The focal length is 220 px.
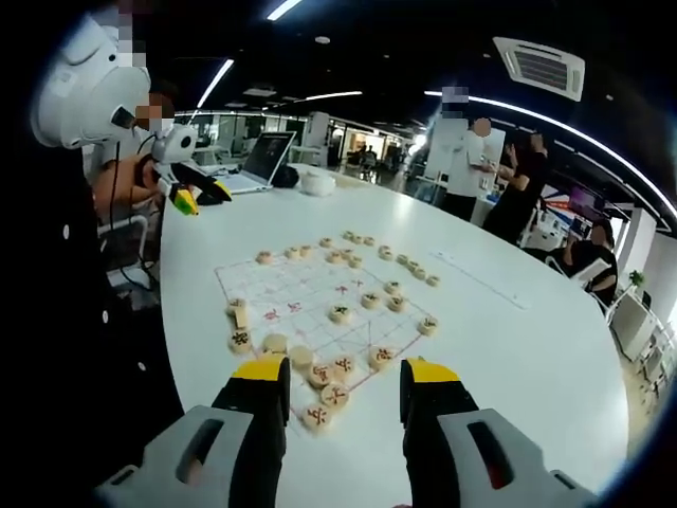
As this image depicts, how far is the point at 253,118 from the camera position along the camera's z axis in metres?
4.772

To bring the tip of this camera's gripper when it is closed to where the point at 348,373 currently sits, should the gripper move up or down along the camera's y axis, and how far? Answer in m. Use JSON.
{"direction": "down", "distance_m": 0.065}

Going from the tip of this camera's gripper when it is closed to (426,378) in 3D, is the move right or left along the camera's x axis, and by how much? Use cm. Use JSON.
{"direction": "right", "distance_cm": 2.5}

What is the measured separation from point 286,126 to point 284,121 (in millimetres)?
169

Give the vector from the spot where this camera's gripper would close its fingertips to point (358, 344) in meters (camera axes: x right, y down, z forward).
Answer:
(0.004, 0.053, 0.129)

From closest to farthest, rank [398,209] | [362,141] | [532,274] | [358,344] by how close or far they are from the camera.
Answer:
[358,344] → [532,274] → [398,209] → [362,141]

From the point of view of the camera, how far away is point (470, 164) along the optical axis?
170.6 cm

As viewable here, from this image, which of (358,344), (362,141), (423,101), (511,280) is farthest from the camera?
(362,141)

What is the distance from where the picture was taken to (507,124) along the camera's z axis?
10.079 feet

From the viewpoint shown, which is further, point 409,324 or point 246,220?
point 246,220

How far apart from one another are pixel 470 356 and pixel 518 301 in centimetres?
27.7

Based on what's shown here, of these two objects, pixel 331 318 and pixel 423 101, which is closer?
pixel 331 318

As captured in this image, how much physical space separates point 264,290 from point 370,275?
189mm

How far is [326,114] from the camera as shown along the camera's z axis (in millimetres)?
4922

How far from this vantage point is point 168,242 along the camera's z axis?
0.368 m

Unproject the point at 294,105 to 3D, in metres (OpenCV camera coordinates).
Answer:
(-1.347, -3.990, 4.868)

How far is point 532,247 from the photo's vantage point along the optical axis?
6.384 ft

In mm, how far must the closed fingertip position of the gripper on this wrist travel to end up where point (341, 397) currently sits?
93

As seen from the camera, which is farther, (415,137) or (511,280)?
(415,137)

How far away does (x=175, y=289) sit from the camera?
0.264 m

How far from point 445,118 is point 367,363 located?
5.266m

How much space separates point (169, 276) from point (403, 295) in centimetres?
39.7

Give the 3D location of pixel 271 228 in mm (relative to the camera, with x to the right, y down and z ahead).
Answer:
(-177, -65, 513)

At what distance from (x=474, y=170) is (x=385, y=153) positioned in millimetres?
3690

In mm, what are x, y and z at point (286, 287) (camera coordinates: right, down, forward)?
(-90, 49, 331)

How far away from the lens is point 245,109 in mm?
4703

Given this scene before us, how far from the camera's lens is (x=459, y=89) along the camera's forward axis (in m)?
2.856
